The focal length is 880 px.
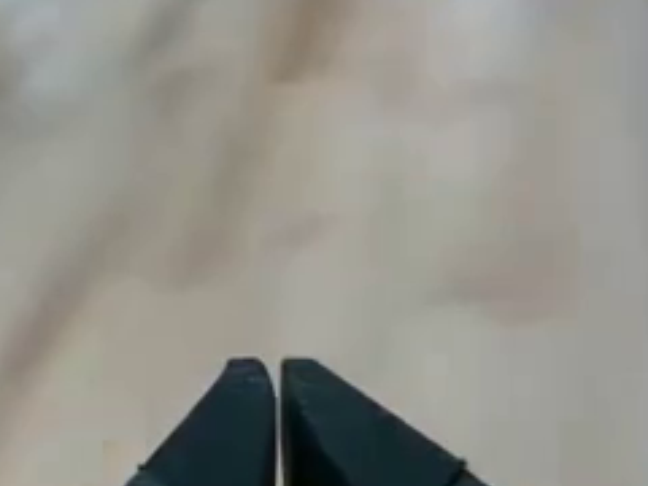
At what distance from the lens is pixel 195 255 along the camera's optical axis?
1.170 feet

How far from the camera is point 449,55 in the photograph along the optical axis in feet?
1.536

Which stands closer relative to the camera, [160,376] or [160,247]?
[160,376]

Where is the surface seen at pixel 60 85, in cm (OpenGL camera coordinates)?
(-13.7, 8.2, -44.0)

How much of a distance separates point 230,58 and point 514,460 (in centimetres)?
26.1

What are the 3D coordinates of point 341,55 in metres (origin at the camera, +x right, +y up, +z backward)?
(0.008, 0.099, -0.466)

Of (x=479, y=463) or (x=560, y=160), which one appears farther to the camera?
(x=560, y=160)

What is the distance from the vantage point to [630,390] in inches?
12.55

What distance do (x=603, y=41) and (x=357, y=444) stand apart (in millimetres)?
442

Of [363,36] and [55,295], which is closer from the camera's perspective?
[55,295]

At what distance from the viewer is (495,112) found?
0.434 metres

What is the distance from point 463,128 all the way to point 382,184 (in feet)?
0.190

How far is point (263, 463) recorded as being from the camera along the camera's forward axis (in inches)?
2.99

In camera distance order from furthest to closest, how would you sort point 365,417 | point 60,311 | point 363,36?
point 363,36 → point 60,311 → point 365,417

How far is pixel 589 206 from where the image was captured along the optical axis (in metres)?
0.387

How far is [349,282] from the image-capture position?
0.350 metres

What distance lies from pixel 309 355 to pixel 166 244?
0.267ft

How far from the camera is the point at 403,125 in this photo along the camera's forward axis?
1.393 ft

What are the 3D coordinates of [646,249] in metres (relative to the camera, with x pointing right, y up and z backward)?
(0.126, -0.003, -0.370)

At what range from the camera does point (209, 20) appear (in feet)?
1.601

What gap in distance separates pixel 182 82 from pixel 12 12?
130 mm

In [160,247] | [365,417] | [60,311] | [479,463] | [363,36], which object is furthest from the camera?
[363,36]

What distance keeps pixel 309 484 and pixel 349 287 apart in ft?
0.854
